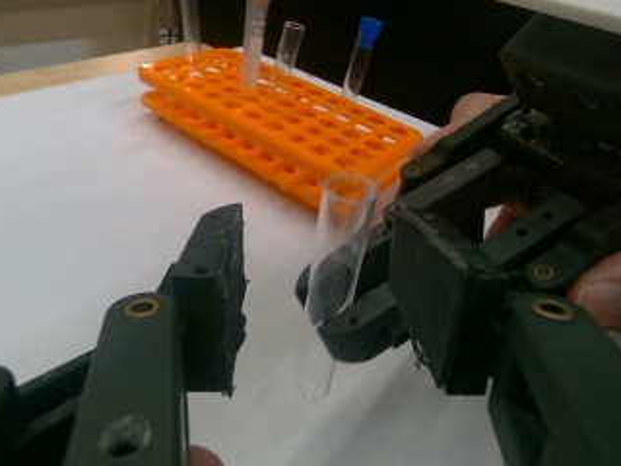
The real-world distance between pixel [162, 68] and pixel [55, 200] is approximately 0.17 m.
Of pixel [162, 105] and pixel [55, 200], the more remote from the camera is pixel [162, 105].
For pixel [484, 439] versus pixel [526, 57], closer to the camera is pixel [526, 57].
Pixel [117, 257] lies at a distance from pixel [162, 105] of about 0.18 m.
